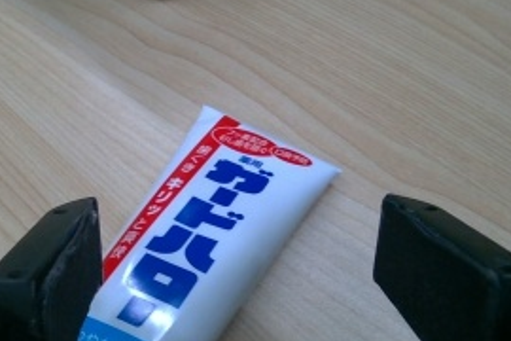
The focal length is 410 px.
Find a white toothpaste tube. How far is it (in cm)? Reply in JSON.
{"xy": [235, 192], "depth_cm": 14.1}
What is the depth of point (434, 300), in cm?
7.5
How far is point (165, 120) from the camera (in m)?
0.183
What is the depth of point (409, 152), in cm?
17.7
